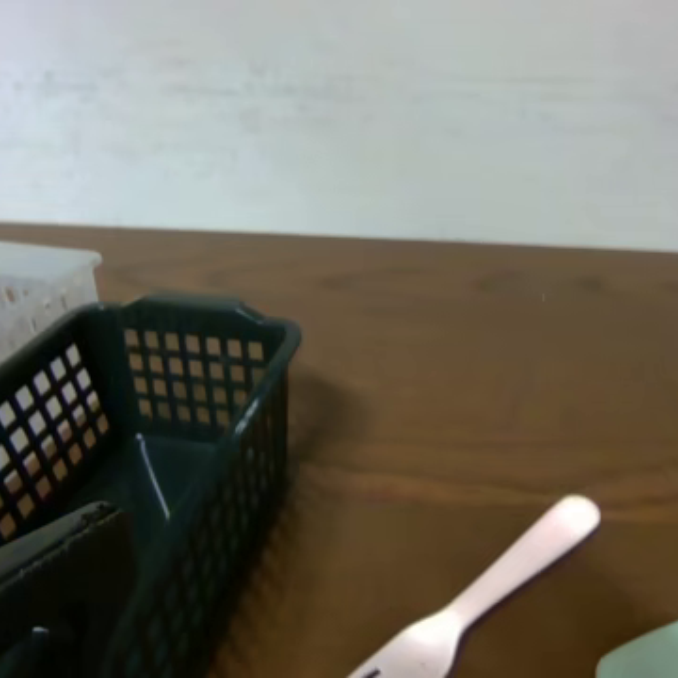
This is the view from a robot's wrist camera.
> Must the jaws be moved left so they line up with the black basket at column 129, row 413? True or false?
true
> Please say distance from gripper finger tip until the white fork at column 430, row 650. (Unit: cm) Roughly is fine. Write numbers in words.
eighteen centimetres
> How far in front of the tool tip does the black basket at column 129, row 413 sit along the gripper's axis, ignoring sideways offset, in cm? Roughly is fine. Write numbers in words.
twenty-three centimetres
